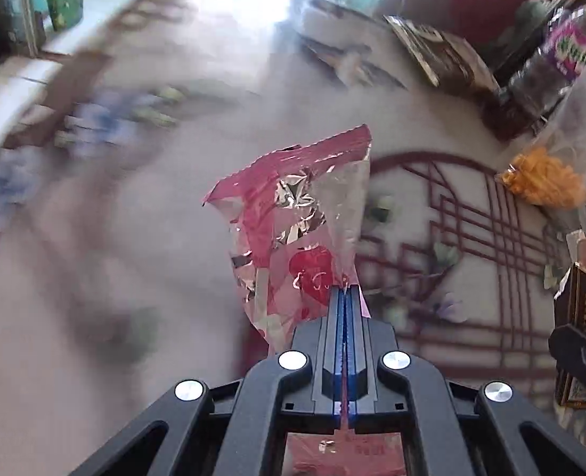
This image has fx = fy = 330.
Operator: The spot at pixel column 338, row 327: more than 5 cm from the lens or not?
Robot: Yes.
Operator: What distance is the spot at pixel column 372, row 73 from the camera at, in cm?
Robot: The depth is 31.4 cm.
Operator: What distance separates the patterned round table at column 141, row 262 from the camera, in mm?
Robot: I'd estimate 180 mm.
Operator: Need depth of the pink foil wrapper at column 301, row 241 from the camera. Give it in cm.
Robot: That's 12.5 cm.
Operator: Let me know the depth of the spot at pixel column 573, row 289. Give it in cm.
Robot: 10.9 cm or so.
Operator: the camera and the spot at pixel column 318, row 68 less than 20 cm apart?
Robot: No.
